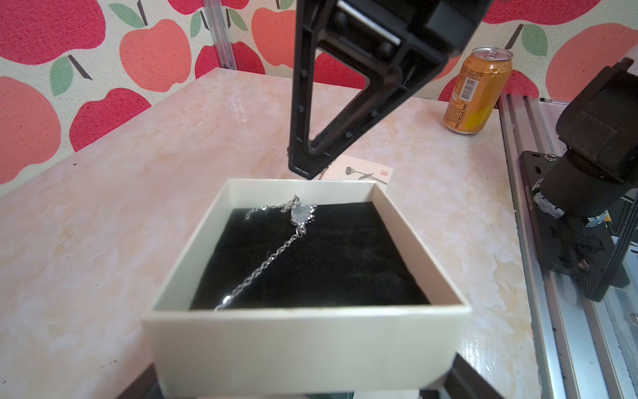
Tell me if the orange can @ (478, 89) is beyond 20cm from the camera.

yes

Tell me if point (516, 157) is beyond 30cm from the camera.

yes

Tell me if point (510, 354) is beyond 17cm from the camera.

yes

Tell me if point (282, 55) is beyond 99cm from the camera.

no

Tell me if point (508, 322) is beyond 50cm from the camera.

no

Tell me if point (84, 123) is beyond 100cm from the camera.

no

